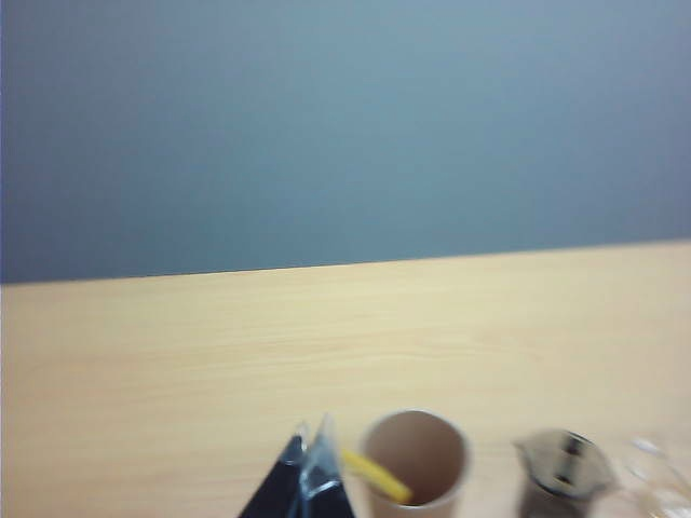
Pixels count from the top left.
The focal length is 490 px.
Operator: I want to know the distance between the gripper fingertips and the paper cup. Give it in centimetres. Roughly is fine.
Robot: roughly 29 cm
